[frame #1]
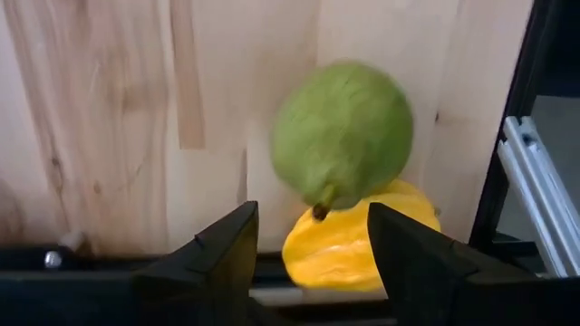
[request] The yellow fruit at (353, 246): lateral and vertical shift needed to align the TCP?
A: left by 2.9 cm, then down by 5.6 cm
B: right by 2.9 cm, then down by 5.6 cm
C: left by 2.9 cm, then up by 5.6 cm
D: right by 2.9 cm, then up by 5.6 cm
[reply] B
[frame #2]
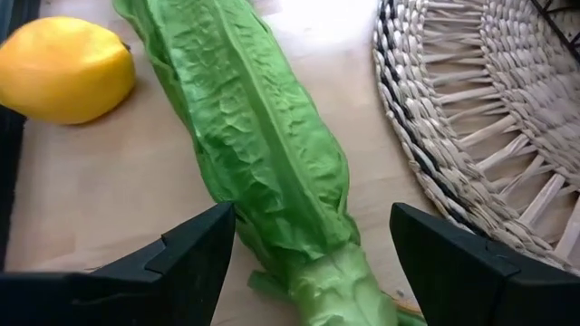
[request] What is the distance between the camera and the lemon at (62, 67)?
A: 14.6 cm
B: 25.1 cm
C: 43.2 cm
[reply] A
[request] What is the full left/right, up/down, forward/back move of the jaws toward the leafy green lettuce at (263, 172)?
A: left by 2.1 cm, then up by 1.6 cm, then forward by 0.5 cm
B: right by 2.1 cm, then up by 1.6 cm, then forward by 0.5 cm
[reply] A
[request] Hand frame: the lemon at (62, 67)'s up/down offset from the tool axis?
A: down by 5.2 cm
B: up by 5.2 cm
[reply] B
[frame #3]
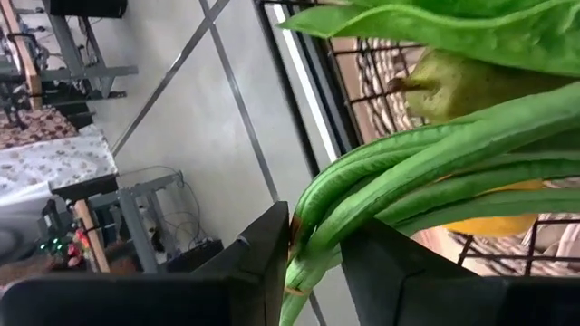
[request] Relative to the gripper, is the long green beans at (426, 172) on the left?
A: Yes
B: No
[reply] B
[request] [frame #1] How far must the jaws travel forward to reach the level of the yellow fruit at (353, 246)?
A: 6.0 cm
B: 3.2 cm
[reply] A
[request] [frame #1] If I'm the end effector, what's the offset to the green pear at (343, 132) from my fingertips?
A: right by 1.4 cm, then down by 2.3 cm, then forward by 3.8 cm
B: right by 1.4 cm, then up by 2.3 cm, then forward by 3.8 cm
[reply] B
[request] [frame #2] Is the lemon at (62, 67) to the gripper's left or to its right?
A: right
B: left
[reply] B
